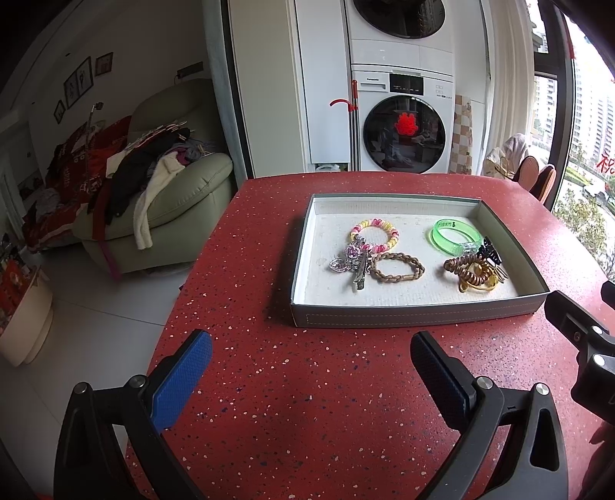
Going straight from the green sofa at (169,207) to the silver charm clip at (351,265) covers 34.2 inches.
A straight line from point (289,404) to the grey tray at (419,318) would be 5.3 inches long.
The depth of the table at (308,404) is 6.5 inches.
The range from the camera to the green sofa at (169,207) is 32.6 inches.
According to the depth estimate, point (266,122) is 36.5 inches from the camera.
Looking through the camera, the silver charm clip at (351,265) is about 10.5 inches away.
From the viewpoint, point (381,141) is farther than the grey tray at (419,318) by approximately 38.5 inches.
